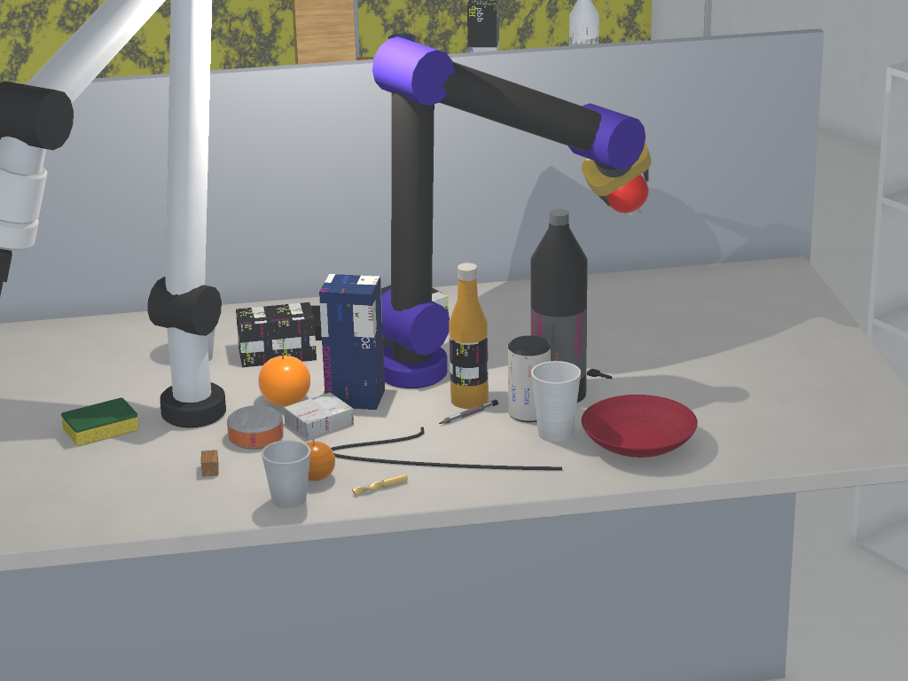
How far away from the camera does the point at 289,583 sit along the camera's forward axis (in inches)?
151.61

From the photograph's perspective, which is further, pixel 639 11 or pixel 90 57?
pixel 639 11

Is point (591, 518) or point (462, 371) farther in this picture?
point (591, 518)

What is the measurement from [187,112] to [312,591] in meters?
1.183

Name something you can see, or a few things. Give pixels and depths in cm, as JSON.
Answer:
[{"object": "box", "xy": [353, 339], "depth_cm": 316.7}, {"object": "bottle", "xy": [468, 343], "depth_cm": 316.3}]

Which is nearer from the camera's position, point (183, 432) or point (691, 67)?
point (183, 432)

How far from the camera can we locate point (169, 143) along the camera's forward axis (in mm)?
3045

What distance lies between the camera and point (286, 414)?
3.167 meters

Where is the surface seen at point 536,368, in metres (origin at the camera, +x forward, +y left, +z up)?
(3.105, -0.126, -0.042)

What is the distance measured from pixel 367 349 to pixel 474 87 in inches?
17.21

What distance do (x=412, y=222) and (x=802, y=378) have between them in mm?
678

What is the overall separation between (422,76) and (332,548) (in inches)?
43.74

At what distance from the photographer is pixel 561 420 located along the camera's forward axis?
10.135 ft

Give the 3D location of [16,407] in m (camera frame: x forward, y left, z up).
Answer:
(3.249, 0.696, -0.106)

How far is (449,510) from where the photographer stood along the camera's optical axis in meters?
2.936

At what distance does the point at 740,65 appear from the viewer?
11.624 ft

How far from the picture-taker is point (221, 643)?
12.745 feet

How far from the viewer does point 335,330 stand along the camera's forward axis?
124.63 inches
